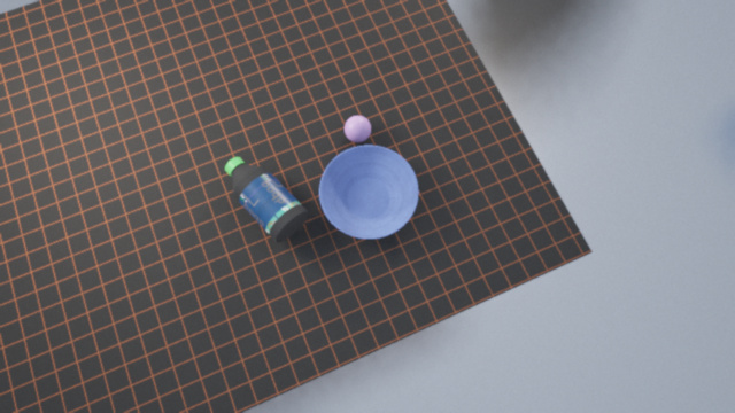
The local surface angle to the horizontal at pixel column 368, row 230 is 43 degrees.
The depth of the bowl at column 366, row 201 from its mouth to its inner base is 4 centimeters.
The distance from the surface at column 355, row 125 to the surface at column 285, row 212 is 18 centimeters.
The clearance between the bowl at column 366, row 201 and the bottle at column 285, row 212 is 2 centimeters.
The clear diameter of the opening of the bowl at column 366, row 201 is 15 centimeters.
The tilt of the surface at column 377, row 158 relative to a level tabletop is 45 degrees.
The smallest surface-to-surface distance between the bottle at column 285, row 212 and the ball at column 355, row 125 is 13 centimeters.
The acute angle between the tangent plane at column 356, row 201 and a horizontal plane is 0 degrees.
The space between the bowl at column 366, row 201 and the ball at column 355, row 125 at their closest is 2 centimeters.
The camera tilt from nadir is 17 degrees.
